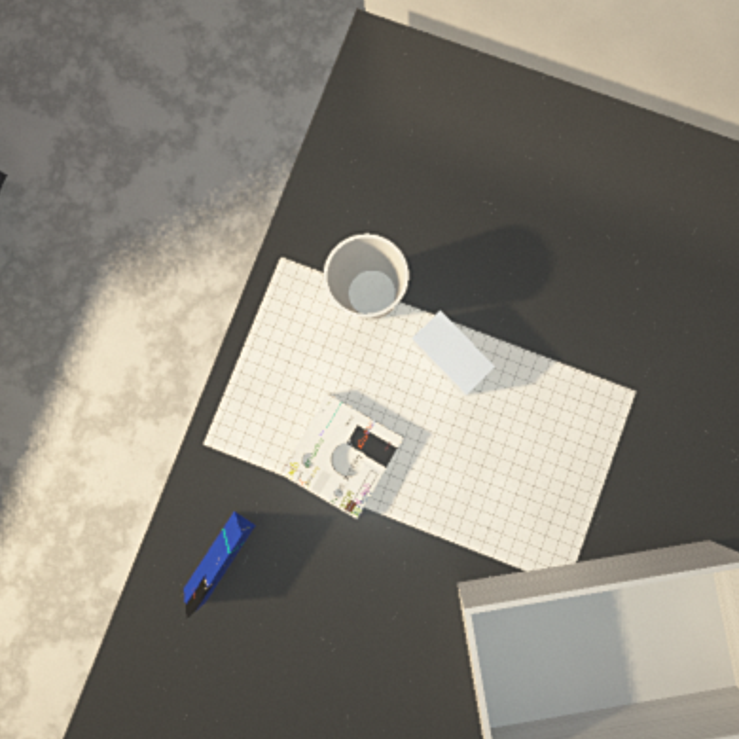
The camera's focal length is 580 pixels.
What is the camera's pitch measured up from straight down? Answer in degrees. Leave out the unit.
7
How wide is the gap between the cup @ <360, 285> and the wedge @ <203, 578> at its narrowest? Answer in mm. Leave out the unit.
233
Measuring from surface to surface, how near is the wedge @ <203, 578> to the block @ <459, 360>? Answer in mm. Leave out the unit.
247
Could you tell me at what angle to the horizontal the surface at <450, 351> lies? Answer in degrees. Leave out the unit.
0
